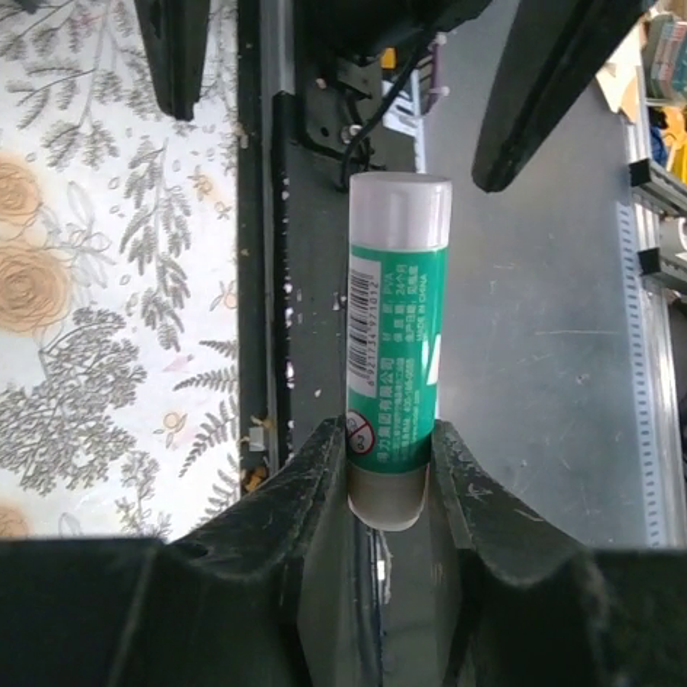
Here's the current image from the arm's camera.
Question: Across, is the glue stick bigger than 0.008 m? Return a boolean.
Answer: true

